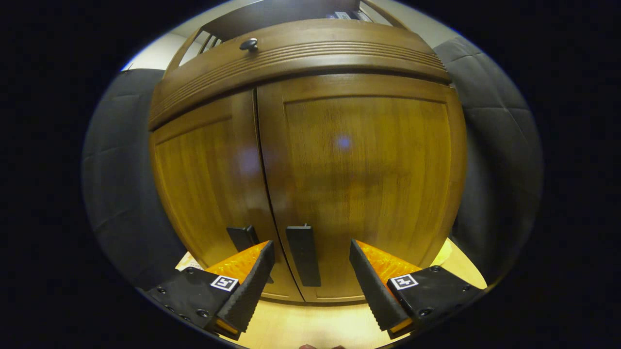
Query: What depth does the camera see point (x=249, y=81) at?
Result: ~14.9 cm.
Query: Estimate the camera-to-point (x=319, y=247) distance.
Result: ~20.0 cm.
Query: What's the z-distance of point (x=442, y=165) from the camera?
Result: ~14.6 cm.
